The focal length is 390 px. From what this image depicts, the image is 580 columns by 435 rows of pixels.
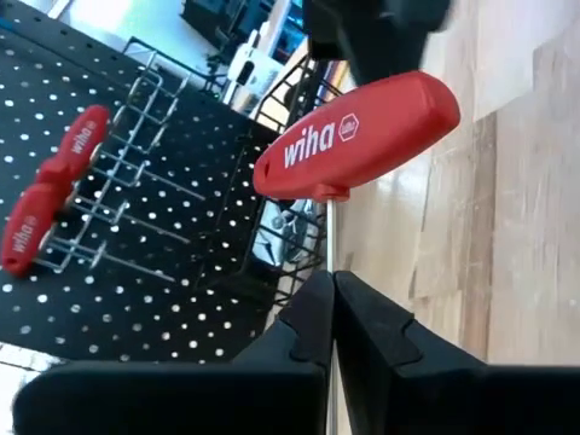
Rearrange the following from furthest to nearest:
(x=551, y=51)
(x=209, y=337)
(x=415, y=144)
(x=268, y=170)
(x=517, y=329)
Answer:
(x=209, y=337)
(x=551, y=51)
(x=517, y=329)
(x=268, y=170)
(x=415, y=144)

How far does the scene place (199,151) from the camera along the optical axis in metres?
0.428

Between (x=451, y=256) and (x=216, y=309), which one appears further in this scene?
(x=216, y=309)

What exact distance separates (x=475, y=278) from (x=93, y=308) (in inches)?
11.74

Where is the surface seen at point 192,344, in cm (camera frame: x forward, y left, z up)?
(35.7, 8.9, -11.7)

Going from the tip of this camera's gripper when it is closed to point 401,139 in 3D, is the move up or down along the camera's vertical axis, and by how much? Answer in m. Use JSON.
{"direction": "up", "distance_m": 0.038}

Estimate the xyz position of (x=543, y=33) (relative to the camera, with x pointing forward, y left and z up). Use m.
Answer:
(0.241, -0.158, 0.115)

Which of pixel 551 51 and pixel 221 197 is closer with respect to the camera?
pixel 551 51

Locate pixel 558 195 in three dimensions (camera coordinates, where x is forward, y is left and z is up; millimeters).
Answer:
(187, -131, 11)

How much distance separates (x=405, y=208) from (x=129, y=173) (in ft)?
0.860

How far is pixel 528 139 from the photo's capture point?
0.217 meters

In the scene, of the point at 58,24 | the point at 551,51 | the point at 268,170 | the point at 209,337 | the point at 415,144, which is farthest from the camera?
the point at 58,24

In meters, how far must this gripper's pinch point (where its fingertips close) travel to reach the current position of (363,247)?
0.226

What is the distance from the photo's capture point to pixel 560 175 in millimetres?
190

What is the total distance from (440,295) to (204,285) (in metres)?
0.229

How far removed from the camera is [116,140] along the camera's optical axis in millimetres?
387

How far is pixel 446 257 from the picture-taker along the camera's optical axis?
0.237 meters

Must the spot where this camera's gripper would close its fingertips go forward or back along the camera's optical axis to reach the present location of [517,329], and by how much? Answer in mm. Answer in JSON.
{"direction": "forward", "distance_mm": 69}

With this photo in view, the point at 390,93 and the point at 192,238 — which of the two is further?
the point at 192,238

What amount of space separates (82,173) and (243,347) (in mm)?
221

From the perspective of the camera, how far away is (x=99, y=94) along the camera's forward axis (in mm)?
398

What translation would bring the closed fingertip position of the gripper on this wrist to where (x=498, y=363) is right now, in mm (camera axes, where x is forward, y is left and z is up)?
(70, -86, -48)

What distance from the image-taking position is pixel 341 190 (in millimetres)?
108

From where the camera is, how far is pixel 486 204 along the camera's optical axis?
22.6 centimetres

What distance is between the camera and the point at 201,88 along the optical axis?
1.495ft

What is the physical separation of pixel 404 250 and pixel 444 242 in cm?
3.8

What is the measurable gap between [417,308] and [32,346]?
29.4 centimetres
